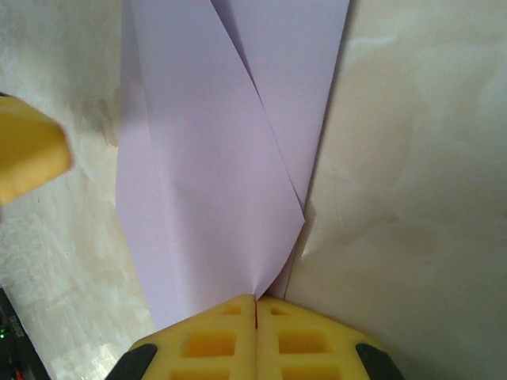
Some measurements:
(1) Does pointing the jaws straight at the paper at (206,158) require an upward or a downward shift in the gripper camera image? Reply in plain English.
Solution: From the wrist cam's viewpoint, getting the tool on the paper at (206,158) means going up.
